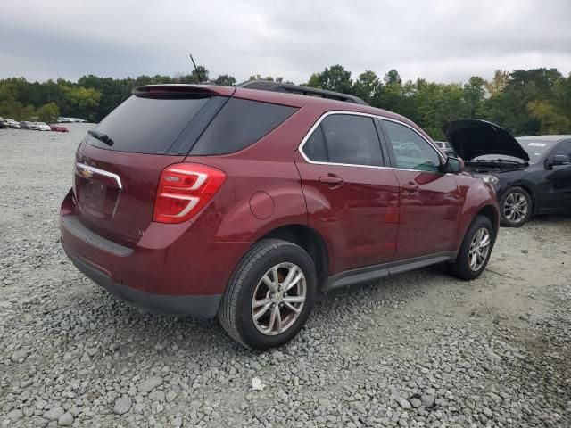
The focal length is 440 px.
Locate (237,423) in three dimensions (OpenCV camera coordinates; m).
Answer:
(-0.26, 1.12, 2.34)

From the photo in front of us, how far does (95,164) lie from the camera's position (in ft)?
9.45

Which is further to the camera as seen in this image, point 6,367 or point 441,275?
point 441,275

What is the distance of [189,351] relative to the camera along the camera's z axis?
2963 millimetres

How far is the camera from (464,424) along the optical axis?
7.95ft

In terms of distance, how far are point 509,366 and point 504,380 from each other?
0.22m

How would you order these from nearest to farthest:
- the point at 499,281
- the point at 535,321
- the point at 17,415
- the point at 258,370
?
the point at 17,415, the point at 258,370, the point at 535,321, the point at 499,281

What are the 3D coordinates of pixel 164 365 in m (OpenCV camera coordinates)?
(-0.78, 0.97, 2.80)

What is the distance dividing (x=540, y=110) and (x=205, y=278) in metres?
57.0

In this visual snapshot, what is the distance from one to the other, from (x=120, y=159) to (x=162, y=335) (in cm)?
130

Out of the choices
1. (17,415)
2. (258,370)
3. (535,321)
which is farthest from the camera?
(535,321)

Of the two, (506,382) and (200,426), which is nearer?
(200,426)

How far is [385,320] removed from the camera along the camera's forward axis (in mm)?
3635

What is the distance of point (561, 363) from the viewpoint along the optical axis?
312cm

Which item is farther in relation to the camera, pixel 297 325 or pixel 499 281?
pixel 499 281

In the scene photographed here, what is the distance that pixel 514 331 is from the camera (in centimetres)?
359

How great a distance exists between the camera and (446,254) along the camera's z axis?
14.5ft

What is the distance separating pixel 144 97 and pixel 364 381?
244cm

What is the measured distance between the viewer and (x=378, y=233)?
350 cm

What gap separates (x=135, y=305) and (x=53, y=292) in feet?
5.22

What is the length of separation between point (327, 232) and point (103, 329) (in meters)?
1.77

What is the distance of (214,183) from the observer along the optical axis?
251 centimetres

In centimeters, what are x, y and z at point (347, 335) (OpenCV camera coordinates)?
(47, 93, 333)
